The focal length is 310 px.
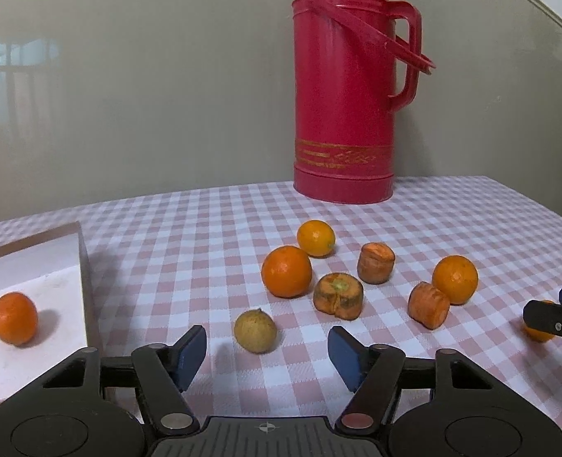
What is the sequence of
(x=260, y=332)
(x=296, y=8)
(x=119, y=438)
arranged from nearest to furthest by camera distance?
(x=119, y=438), (x=260, y=332), (x=296, y=8)

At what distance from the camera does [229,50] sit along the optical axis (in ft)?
1.435

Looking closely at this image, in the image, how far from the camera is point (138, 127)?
456 millimetres

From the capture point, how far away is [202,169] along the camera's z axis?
0.508 meters

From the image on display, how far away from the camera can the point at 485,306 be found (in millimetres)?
209

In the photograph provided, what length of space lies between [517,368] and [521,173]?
0.752 metres

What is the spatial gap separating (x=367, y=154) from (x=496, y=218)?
223 mm

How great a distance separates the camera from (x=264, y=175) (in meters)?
0.533

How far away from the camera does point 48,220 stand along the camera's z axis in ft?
1.269

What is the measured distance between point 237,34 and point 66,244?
1.316 ft

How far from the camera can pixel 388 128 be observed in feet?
1.288

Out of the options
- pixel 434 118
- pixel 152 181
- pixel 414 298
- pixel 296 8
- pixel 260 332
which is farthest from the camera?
pixel 434 118

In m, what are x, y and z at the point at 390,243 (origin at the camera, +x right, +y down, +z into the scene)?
(0.115, 0.014, 0.310)

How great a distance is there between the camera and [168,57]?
42.1cm

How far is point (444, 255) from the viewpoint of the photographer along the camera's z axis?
0.938 feet

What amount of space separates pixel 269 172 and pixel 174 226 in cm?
23.0

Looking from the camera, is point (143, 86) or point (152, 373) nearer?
point (152, 373)

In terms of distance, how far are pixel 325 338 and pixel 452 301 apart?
10.8cm

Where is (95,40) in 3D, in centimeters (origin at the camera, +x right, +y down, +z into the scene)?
(-30.1, -32.5, 37.5)

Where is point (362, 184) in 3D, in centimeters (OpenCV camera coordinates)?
(10.9, -6.0, 40.3)

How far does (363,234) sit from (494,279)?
15.0 cm

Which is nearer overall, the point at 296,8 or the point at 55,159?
the point at 296,8

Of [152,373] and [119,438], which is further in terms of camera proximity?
[152,373]
